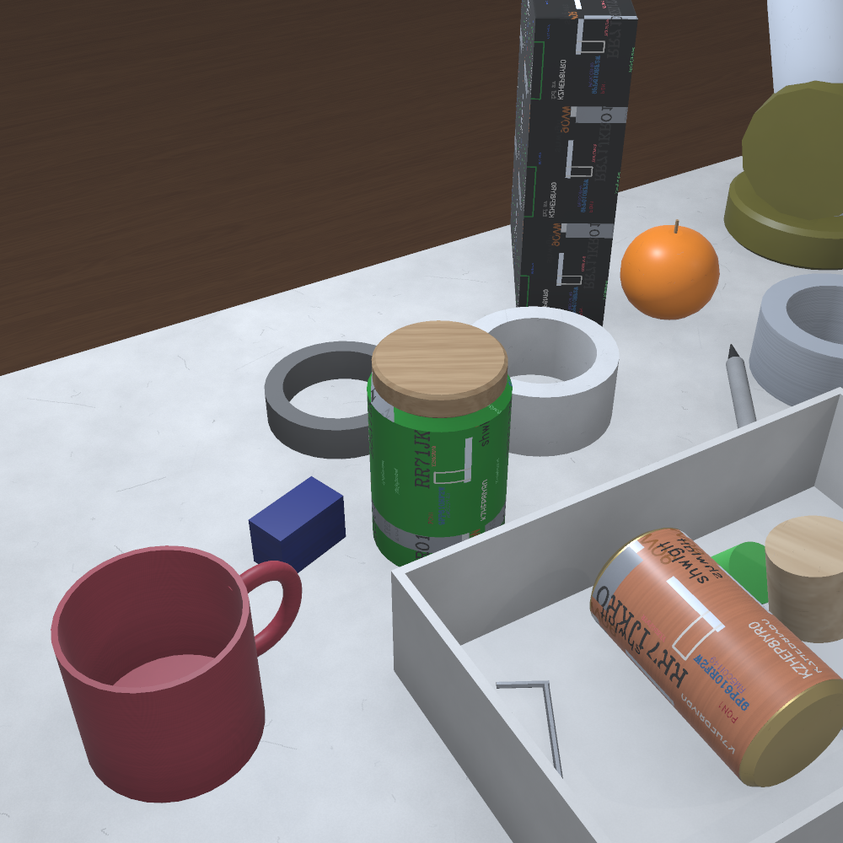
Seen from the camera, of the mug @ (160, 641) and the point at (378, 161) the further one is the point at (378, 161).
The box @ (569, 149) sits 75.8cm from the camera.
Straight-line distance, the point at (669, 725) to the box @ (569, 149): 38.9cm.
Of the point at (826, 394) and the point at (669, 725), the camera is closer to the point at (669, 725).
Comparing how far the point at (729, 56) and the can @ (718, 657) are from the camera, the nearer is the can @ (718, 657).
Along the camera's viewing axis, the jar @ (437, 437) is 57.4cm out.
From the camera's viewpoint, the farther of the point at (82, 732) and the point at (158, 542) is the point at (158, 542).
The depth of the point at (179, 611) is 57.5cm.
